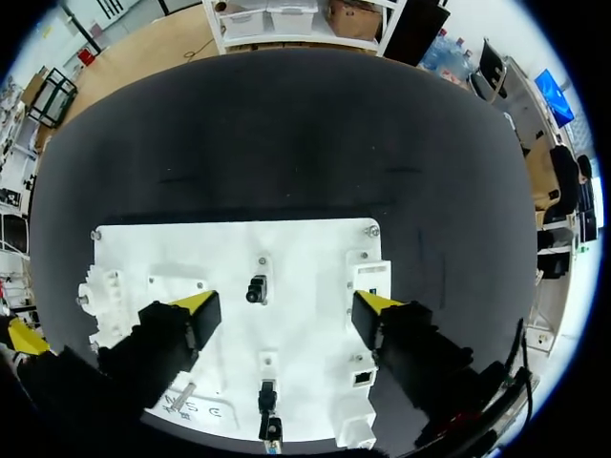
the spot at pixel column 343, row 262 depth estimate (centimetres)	15.0
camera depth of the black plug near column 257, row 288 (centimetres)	11.1
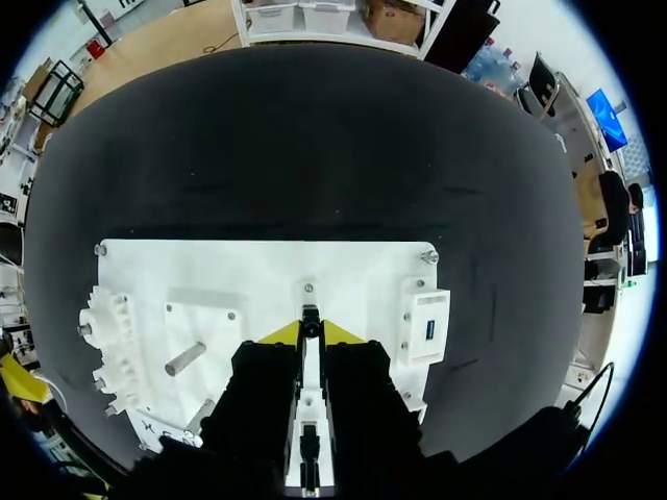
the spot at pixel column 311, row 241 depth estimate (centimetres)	14.7
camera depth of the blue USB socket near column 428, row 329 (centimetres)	11.9
